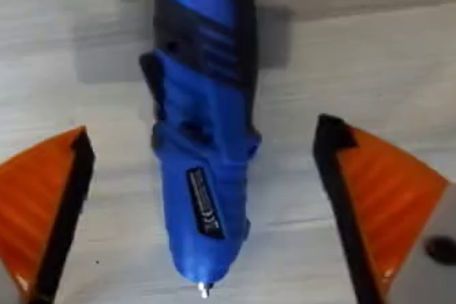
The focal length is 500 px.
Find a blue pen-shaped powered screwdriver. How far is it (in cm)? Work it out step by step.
Pixel: (200, 141)
Edges: (155, 107), (253, 103)
Apparent span = √((253 − 155)² + (107 − 103)²) = 98 px
Real span ≈ 4.8 cm
Depth = focal length × real span ÷ apparent span = 500 × 4.8 ÷ 98 = 24.5 cm
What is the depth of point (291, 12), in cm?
26.7
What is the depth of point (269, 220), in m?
0.334
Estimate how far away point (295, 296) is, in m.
0.371
